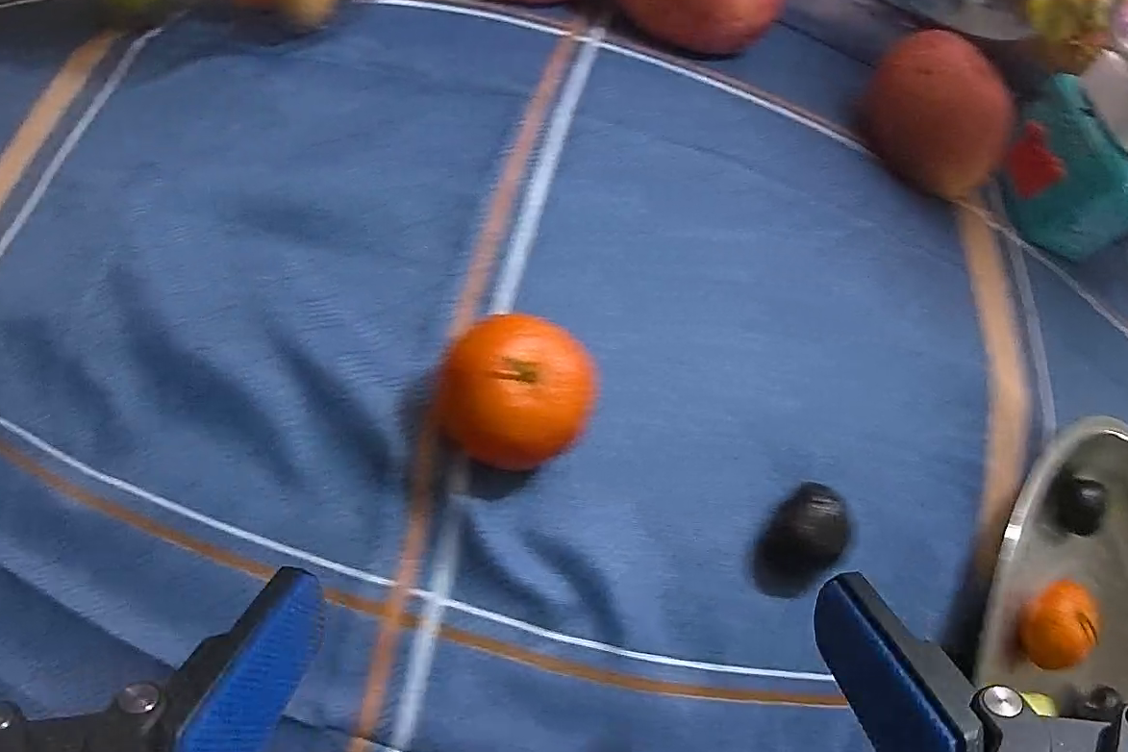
1. How far should the jaws open to grab the loose orange at (x=516, y=404)? Use a full sentence.
For the loose orange at (x=516, y=404), the width is 39 millimetres.
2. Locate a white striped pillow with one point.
I can't tell, because I don't see any white striped pillow.
